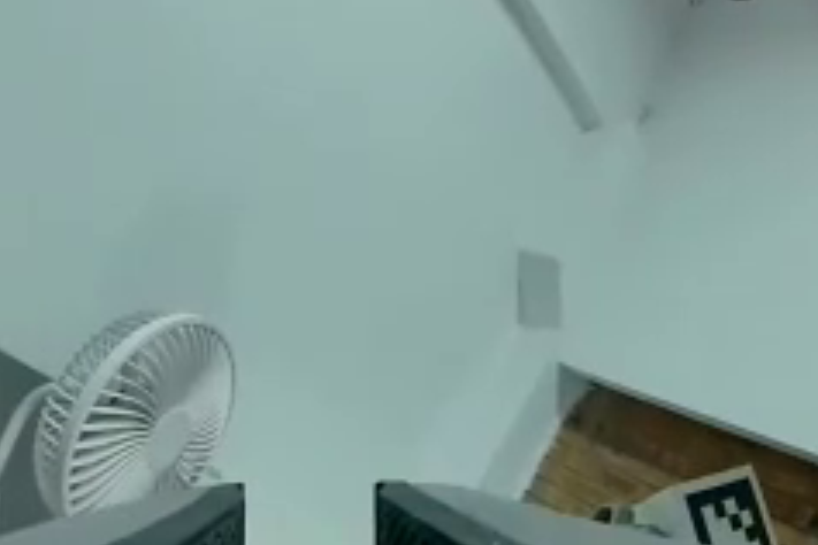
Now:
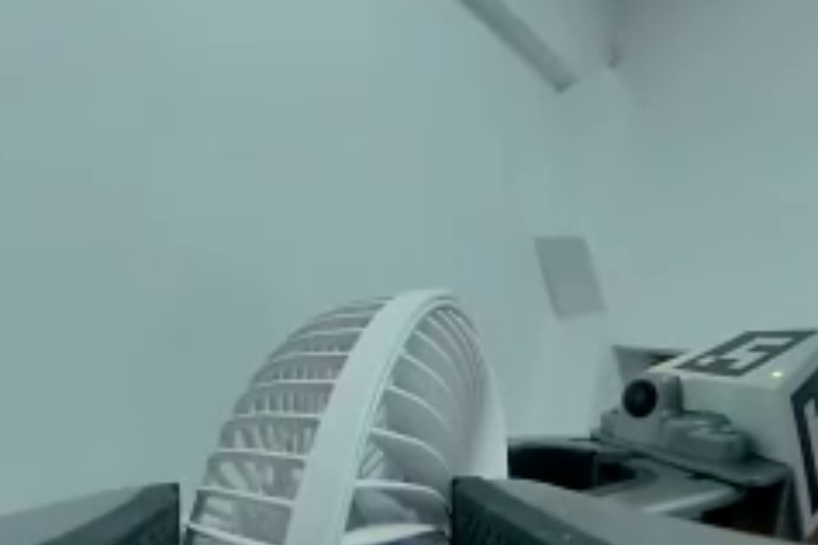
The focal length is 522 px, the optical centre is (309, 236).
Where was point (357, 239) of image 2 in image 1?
[365, 200]
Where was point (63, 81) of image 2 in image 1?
[167, 4]
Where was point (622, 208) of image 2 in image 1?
[605, 248]
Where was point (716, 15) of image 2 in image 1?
[746, 106]
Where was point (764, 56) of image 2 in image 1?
[774, 155]
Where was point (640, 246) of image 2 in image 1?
[609, 285]
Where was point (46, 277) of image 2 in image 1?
[111, 155]
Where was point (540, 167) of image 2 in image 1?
[543, 190]
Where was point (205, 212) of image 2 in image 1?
[249, 140]
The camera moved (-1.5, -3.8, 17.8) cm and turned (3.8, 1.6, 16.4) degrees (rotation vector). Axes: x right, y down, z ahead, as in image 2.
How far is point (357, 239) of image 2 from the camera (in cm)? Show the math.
Match in image 1: (365, 200)
Lens distortion: small
Without the rotation = (365, 200) rotated by (-3.8, -1.6, -16.4) degrees = (343, 222)
Parallax in y = 222 - 239 = -17 px
Pixels from centre = 222 - 236 = -14 px
Depth = (focal length × move down - pixels from centre × move ahead) / parallax = (522 × (-3.8) - (-14) × 17.8) / (-17) = (-1983.6 - (-249.2)) / (-17) = -1734.4 / (-17) = 102.0 cm
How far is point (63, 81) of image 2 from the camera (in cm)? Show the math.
Match in image 1: (167, 4)
Lens distortion: too large to triangulate
Depth by eye ≈ 74.0 cm
